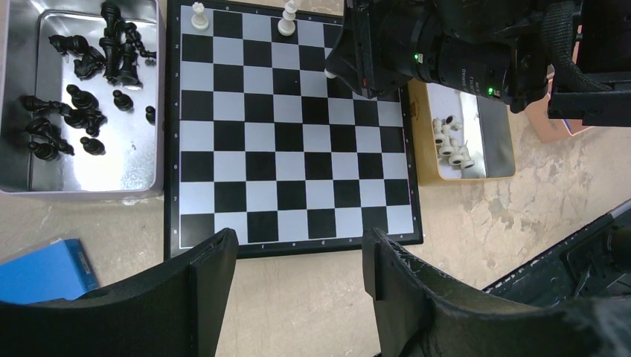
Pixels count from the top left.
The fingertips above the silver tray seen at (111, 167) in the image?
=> no
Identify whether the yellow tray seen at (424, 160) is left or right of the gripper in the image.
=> right
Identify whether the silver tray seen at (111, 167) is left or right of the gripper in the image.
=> left
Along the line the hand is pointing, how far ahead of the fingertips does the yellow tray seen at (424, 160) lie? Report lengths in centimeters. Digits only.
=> 19.3
